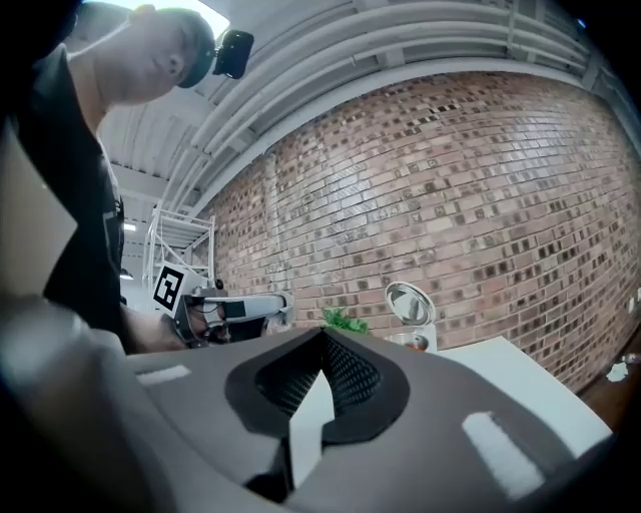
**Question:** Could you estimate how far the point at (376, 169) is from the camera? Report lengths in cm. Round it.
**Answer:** 70

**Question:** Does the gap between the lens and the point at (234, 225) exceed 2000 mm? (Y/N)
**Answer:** N

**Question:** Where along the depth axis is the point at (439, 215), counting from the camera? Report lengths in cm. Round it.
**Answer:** 54

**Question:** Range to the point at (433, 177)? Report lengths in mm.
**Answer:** 560

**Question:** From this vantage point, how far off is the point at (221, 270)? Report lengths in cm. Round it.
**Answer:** 133

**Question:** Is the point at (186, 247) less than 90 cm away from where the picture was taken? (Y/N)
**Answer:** N

